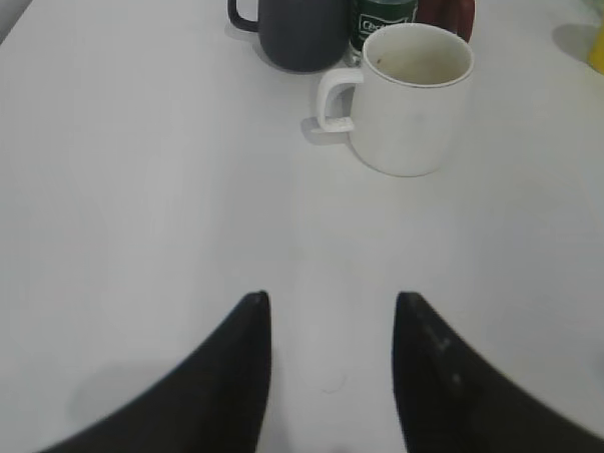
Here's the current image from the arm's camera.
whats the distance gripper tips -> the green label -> 37 cm.
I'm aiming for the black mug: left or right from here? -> Left.
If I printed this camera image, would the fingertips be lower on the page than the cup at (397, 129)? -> Yes.
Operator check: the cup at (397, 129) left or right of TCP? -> Right.
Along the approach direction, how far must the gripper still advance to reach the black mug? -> 37 cm.
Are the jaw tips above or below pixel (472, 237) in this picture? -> Below.
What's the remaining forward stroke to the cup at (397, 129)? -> 25 cm.
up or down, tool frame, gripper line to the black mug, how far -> Up by 5 cm.
